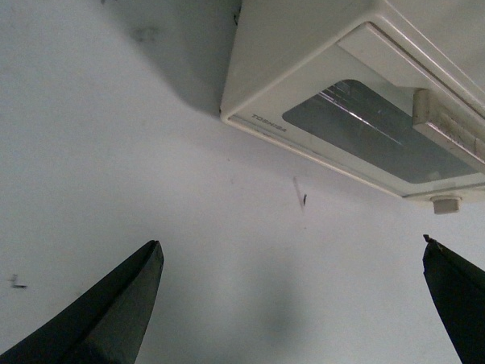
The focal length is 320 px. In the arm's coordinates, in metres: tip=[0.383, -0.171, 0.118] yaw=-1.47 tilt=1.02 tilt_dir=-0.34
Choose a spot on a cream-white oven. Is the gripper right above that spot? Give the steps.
Cream-white oven: pixel (376, 77)
Spot straight below the gripper: (119, 272)
Offset right in the picture ≈ 0.098 m
Offset up in the picture ≈ 0.120 m
Picture right, in the arm's axes = (cos(yaw), sin(yaw)) = (cos(-1.47), sin(-1.47)) = (0.101, -0.995)
Picture up, in the arm's axes = (-sin(yaw), cos(yaw)) = (0.995, 0.101)
Move = offset right · picture right + offset up · picture up = 0.098 · (0.101, -0.995) + 0.120 · (0.995, 0.101) = (0.129, -0.085) m
Goal = tip + move = (0.383, -0.171) + (0.129, -0.085) = (0.512, -0.256) m
Length of the move = √(0.129² + (-0.085)²) = 0.154 m
Lined up (within 0.02 m)? 0.154 ≥ 0.02, so no
